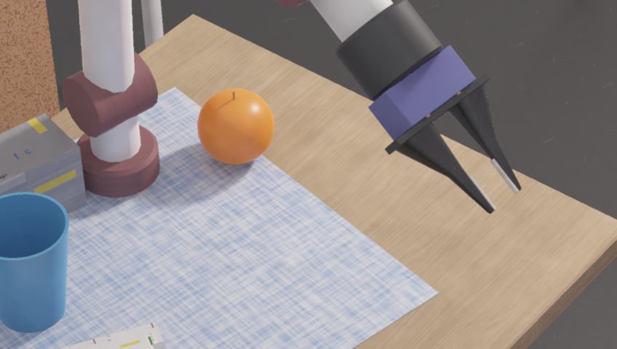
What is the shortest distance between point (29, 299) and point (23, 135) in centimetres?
19.9

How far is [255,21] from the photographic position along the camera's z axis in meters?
3.269

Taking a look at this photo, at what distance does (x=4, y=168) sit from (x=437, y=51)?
0.578m

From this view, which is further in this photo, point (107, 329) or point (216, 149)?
point (216, 149)

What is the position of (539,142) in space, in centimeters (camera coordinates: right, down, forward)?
(34.1, -4.7, 303.5)

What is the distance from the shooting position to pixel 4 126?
97.29 inches

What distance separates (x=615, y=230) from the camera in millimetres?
1971

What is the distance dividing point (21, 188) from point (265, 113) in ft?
0.829

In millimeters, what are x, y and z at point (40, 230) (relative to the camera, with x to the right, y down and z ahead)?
(-246, 51, 1887)

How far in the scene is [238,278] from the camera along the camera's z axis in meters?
1.930

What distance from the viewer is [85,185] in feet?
6.625

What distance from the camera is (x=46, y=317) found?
6.147 feet

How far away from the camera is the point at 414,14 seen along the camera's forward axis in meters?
1.518

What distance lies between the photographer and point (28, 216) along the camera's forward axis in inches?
74.05

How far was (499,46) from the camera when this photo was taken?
320.7 centimetres

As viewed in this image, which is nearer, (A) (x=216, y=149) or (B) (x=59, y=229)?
(B) (x=59, y=229)

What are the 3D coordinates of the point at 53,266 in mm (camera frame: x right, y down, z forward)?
(-227, 82, 1831)

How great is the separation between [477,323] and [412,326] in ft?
0.195

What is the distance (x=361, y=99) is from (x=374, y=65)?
2.038 feet

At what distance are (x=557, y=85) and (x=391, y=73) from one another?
5.465 feet
